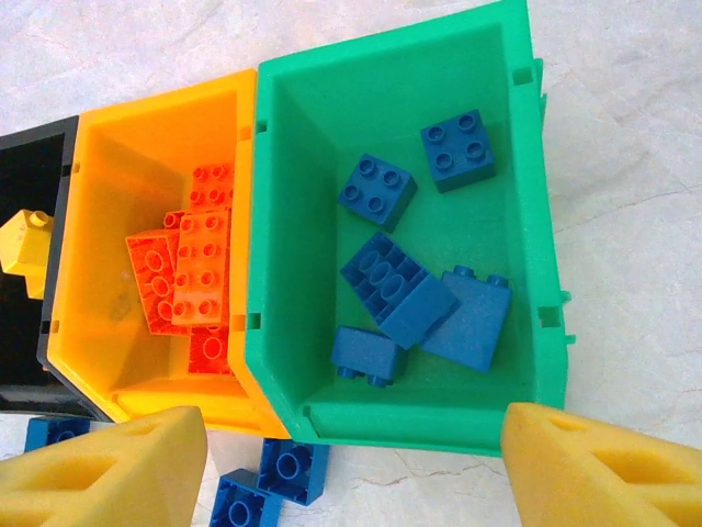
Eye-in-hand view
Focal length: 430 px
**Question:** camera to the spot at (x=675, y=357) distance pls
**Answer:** 7.5 in

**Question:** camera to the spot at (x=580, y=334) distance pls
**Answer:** 8.1 in

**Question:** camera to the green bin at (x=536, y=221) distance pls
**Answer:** 5.8 in

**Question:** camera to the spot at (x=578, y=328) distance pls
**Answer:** 8.1 in

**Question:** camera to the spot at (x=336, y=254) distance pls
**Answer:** 10.0 in

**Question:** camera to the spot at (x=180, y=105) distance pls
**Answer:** 8.8 in

